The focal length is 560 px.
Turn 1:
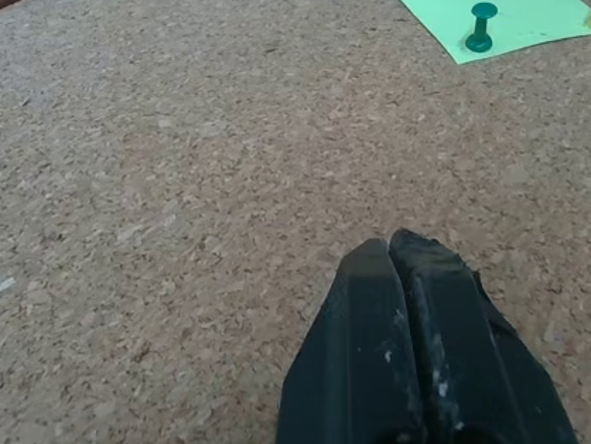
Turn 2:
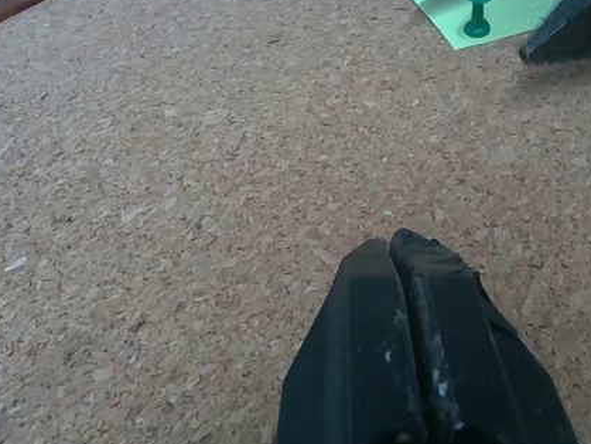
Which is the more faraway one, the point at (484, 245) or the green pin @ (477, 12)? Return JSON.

{"answer": "green pin @ (477, 12)"}

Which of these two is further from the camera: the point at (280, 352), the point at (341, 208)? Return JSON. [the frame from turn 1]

{"answer": "point at (341, 208)"}

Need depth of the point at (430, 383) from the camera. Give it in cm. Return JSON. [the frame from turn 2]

{"answer_cm": 6.2}

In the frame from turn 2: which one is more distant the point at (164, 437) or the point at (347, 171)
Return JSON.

{"answer": "point at (347, 171)"}

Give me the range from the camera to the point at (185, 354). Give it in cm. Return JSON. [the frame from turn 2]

{"answer_cm": 10.4}

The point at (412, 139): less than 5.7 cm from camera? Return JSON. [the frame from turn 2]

{"answer": false}

